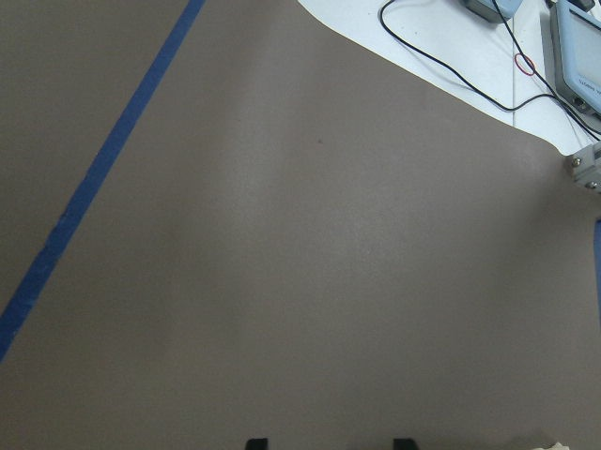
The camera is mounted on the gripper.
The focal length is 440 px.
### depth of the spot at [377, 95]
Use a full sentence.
The range from the camera to the spot at [377, 95] is 36.1 cm.

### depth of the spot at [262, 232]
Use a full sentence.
The range from the camera to the spot at [262, 232] is 27.1 cm.

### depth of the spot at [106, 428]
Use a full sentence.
The range from the camera to the spot at [106, 428] is 20.2 cm.

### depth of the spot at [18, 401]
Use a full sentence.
The range from the camera to the spot at [18, 401] is 19.2 cm.

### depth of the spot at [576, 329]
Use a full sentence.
The range from the camera to the spot at [576, 329] is 34.6 cm.

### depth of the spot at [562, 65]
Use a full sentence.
The range from the camera to the spot at [562, 65] is 67.8 cm.

